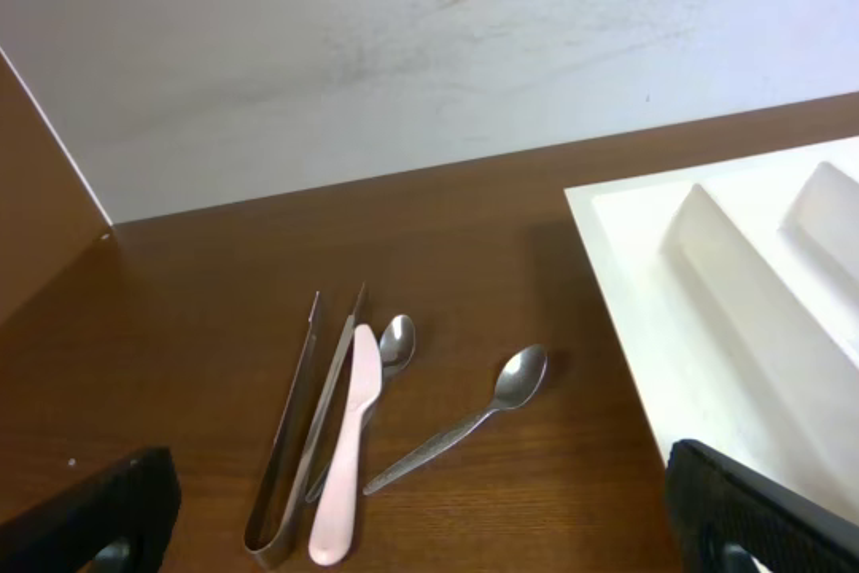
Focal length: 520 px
- What is the depth gap between the gripper fingertips and the spoon seen at (520, 379), along the approach direction only, in mm? Digits only.
= 182
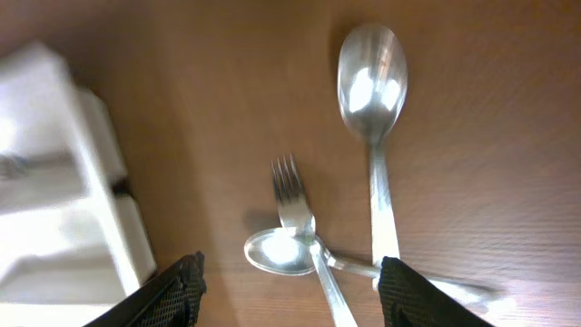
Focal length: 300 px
- What is the depth gap between the gripper fingertips and the fork seen at (295, 213), along the approach direction only, in mm? Digits only.
= 133
